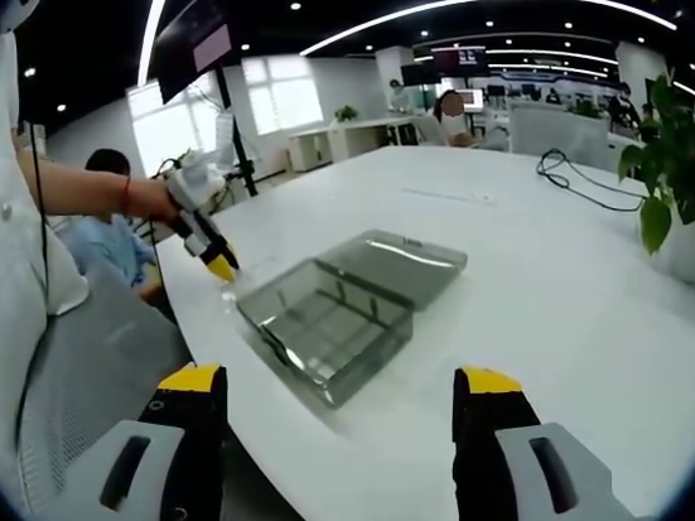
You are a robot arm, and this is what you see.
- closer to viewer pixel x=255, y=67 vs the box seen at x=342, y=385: The box seen at x=342, y=385.
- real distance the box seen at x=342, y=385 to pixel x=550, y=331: 0.22 metres.
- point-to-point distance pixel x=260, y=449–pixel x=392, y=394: 0.12 metres.
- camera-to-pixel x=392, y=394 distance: 0.21 metres.
